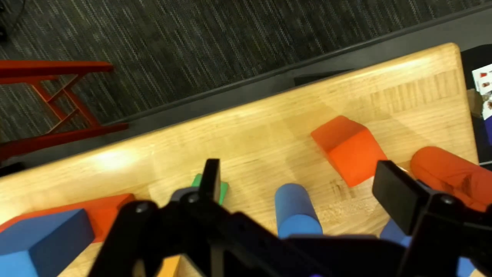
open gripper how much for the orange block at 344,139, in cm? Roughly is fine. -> 4 centimeters
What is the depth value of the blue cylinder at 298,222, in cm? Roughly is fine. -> 23 centimeters
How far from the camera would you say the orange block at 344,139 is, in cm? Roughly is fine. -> 22 centimeters
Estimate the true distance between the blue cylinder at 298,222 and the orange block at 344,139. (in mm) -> 78 millimeters
